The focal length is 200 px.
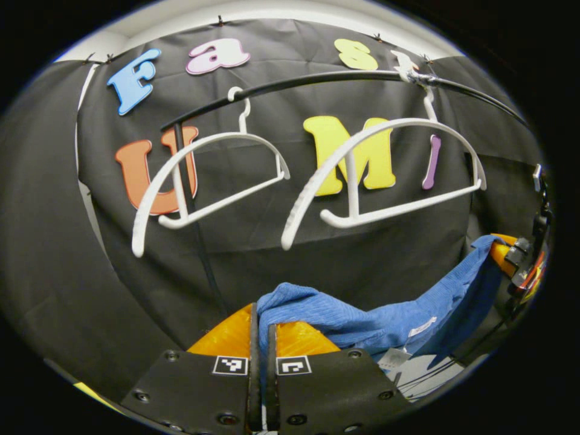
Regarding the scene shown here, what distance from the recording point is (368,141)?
22.02 inches

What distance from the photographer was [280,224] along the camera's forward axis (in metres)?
0.581

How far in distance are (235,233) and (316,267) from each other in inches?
12.29

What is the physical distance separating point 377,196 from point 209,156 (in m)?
0.569

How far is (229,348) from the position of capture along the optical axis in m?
0.071

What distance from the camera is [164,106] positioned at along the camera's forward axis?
38.6cm

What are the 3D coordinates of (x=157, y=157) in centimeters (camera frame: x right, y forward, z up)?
(-37.0, 43.0, 20.1)

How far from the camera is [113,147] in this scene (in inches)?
14.58

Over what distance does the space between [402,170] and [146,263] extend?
100.6 centimetres

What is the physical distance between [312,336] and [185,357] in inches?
2.66

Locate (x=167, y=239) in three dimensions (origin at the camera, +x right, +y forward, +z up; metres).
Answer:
(-0.377, 0.505, -0.077)

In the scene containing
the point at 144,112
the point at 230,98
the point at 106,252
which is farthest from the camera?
the point at 106,252

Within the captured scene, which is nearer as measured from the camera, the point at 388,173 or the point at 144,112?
the point at 144,112

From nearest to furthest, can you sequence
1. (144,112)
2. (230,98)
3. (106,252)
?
(230,98) < (144,112) < (106,252)

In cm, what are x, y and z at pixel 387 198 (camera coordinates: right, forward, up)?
(36.5, 65.0, 8.1)

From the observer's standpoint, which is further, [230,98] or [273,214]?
[273,214]

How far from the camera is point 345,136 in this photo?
535mm

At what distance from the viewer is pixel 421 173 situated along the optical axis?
63.5 cm

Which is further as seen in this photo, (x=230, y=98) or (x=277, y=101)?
(x=277, y=101)

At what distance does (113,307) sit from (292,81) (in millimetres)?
817

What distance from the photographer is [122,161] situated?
39.2cm

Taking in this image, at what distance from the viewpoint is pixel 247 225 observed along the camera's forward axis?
55.6cm

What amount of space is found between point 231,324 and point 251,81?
622mm
